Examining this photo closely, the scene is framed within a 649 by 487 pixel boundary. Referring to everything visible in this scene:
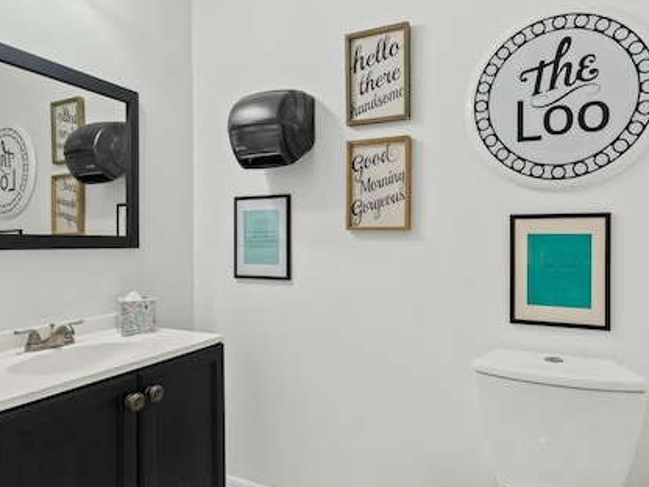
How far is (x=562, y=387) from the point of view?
1.19 meters

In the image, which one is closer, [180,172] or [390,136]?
[390,136]

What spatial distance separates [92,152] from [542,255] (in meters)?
1.71

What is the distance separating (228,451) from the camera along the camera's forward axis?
2.11 metres

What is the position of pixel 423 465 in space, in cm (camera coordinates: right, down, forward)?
(38, 86, 164)

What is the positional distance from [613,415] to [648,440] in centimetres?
30

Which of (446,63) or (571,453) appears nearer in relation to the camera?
(571,453)

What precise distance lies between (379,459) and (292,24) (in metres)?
1.87

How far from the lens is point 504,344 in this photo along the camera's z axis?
149cm

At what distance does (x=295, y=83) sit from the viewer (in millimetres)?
1943

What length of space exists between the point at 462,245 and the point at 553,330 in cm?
41

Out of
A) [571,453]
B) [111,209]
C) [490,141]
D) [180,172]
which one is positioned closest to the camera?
[571,453]

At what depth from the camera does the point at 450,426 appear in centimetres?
159

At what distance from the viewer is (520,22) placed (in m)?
1.48

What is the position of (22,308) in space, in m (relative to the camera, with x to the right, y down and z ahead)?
(-1.03, 0.23, 1.57)

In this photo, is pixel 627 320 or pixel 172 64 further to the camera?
pixel 172 64

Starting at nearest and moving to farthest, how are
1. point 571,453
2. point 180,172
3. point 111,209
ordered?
point 571,453 < point 111,209 < point 180,172

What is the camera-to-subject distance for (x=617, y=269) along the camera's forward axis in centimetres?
133

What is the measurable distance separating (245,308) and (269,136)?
0.81 meters

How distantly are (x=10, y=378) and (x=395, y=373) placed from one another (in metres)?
1.23

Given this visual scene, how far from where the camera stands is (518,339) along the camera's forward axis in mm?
1463

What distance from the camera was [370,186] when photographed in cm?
174

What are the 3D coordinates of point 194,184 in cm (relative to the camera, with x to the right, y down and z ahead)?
(-64, -29, 224)
